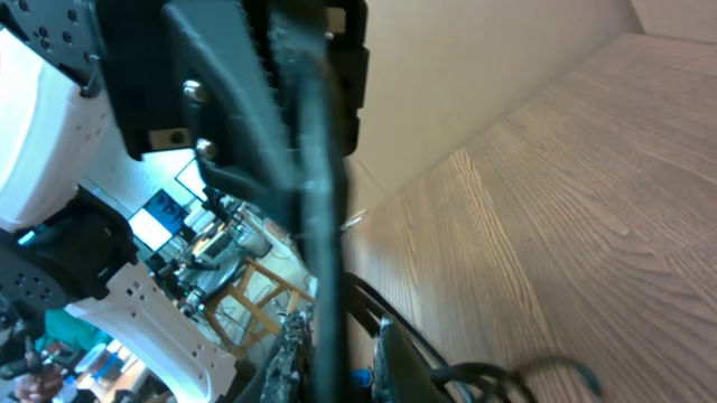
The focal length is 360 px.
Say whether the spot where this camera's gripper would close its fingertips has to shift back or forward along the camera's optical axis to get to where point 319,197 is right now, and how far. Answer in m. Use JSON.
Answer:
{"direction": "back", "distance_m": 0.018}

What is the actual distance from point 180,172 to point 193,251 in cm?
72.0

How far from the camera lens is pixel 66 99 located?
236 mm

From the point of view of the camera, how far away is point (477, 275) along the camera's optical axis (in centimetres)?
52.0

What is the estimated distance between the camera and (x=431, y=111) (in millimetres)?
839

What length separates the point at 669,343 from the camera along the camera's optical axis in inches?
12.07

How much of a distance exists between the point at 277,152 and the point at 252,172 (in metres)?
0.033

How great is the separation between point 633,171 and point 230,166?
20.44 inches

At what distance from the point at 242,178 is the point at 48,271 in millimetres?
319

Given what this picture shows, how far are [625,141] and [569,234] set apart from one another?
0.566 ft

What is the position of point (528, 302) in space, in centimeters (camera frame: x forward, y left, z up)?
(43.1, -20.5, -12.3)

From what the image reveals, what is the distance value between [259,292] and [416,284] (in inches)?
74.88

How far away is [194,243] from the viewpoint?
2307 mm

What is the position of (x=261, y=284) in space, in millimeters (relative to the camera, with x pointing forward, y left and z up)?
(2315, 599, -543)

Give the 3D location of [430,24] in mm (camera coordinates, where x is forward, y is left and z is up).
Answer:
(759, -157, 368)

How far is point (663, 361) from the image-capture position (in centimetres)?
30.0

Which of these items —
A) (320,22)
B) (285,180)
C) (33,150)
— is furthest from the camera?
(33,150)

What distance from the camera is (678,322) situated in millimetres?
313

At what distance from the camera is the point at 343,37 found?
0.155 m

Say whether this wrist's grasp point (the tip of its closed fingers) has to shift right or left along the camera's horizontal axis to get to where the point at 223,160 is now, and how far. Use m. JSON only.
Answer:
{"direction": "left", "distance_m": 0.047}

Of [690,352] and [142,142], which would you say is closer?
[142,142]

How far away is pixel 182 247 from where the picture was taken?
7.642ft

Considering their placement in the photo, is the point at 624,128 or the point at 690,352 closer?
the point at 690,352

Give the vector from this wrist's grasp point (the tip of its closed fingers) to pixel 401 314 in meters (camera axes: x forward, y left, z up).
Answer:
(0.481, -0.073, -0.146)

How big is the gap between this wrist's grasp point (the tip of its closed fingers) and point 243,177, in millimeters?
60

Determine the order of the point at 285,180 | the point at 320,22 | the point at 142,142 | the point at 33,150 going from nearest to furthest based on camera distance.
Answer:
the point at 285,180, the point at 320,22, the point at 142,142, the point at 33,150

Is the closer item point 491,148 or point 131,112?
point 131,112
